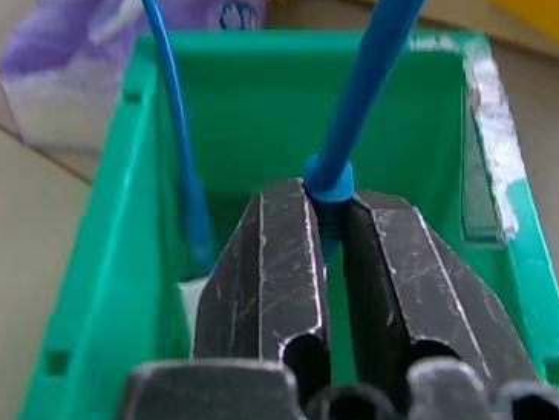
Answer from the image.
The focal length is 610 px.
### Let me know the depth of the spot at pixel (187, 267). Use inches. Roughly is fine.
8 inches

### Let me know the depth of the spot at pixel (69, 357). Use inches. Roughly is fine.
5 inches

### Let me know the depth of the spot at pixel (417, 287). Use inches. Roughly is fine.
3 inches

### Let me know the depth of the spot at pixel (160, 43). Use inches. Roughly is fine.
7 inches

